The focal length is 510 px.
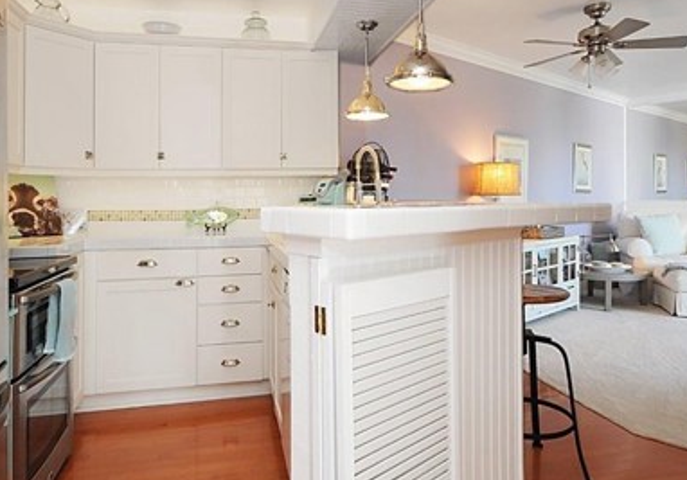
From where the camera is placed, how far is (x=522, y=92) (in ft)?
16.5

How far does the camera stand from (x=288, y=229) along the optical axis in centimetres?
128

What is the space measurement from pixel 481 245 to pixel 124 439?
2.22 meters

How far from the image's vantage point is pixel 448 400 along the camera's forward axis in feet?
4.98

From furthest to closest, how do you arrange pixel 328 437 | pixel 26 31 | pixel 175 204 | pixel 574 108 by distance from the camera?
pixel 574 108
pixel 175 204
pixel 26 31
pixel 328 437

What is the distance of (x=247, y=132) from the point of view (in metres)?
3.57

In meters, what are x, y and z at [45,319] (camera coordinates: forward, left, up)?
(2.27, 1.20, -0.30)

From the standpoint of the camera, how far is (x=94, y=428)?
3.05 meters

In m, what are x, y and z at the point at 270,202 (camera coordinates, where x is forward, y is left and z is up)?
(3.94, 0.54, 0.31)

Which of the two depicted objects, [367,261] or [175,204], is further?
[175,204]

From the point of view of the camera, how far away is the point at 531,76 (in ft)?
16.7

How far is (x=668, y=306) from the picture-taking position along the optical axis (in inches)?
193

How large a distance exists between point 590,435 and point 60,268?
2.62 m

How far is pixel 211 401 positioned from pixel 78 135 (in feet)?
6.04

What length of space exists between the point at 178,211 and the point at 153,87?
0.88 m

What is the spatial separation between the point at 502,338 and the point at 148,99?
9.15 ft

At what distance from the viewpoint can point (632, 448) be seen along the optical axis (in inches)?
96.4

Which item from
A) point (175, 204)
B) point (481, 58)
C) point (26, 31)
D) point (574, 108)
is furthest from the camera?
point (574, 108)

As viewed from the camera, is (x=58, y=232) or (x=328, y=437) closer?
(x=328, y=437)

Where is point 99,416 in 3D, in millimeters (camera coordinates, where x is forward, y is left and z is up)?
(3232, 1375, -983)

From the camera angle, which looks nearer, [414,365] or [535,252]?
[414,365]

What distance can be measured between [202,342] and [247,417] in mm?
542

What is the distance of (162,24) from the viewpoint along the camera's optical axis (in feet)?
11.2
